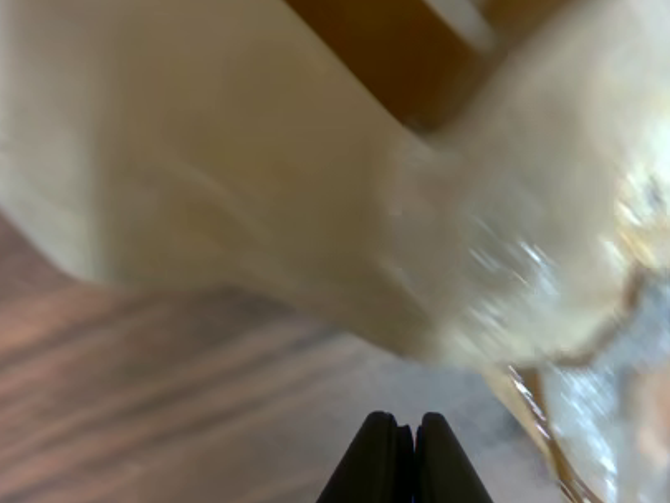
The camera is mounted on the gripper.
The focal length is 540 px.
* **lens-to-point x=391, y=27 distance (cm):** 9
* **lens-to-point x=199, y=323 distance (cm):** 11
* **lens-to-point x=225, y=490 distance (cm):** 13
